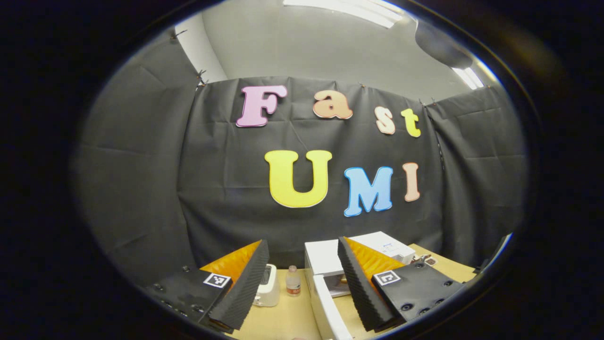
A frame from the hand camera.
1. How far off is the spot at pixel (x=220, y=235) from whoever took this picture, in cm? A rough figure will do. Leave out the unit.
66
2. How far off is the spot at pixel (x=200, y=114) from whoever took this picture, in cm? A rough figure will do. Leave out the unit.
73
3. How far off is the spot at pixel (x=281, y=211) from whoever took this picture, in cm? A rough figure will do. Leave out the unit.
75
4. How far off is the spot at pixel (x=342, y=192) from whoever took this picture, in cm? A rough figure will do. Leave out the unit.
83
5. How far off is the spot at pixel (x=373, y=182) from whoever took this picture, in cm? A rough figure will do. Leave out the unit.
86
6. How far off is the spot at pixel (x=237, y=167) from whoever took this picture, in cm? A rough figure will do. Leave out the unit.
74
